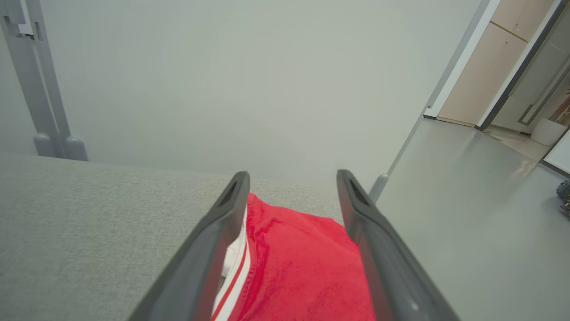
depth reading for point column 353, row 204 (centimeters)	8.4
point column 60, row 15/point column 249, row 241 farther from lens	point column 60, row 15
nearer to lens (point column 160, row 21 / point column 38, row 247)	point column 38, row 247
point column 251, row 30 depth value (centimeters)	48.7
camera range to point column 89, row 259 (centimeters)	20.0
